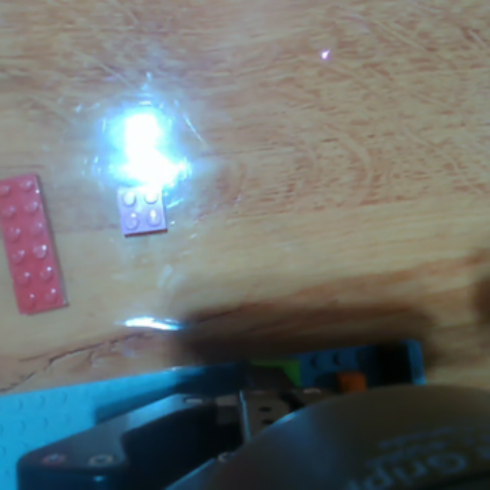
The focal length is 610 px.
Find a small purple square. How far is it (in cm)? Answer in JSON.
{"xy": [139, 199], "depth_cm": 22.1}
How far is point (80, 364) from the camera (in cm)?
22.8
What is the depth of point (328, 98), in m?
0.226
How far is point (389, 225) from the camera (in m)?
0.227
